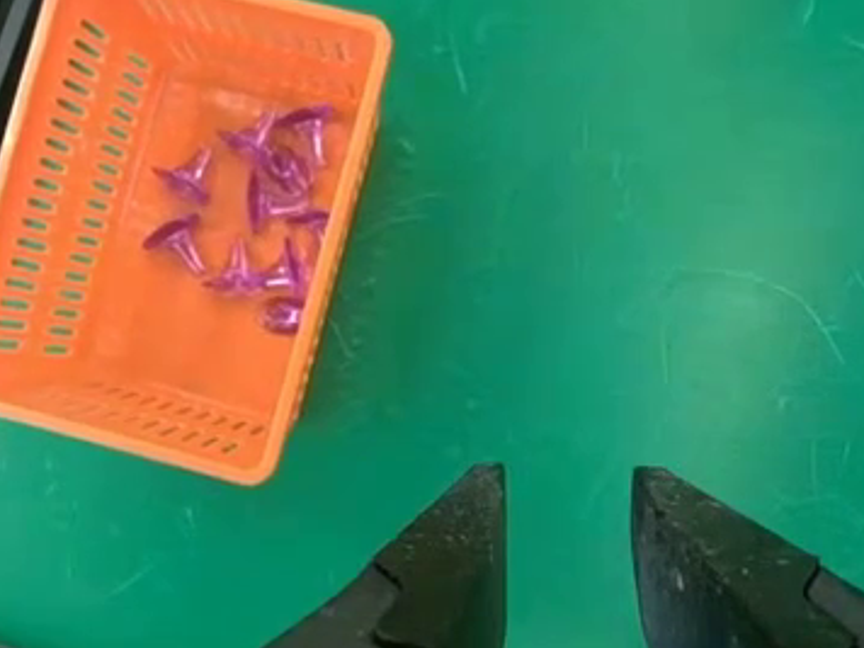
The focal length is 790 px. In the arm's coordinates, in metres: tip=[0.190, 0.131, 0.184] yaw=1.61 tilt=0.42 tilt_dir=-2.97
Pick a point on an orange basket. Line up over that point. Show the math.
Orange basket: at (54, 282)
Spot straight below the gripper: (559, 449)
Gap right in the picture ~ -0.181 m
Gap up in the picture ~ 0.061 m
Picture right, in the arm's axes = (cos(yaw), sin(yaw)) = (cos(1.61), sin(1.61)) = (-0.039, 0.999)
Picture up, in the arm's axes = (-sin(yaw), cos(yaw)) = (-0.999, -0.039)
Move = gap right * picture right + gap up * picture up = -0.181 * (-0.039, 0.999) + 0.061 * (-0.999, -0.039) = (-0.054, -0.183) m
Target = tip + move = (0.190, 0.131) + (-0.054, -0.183) = (0.136, -0.052) m
Length of the move = sqrt((-0.054)**2 + (-0.183)**2) = 0.191 m
Lined up to begin with (within 0.02 m)? 0.191 >= 0.02, so no
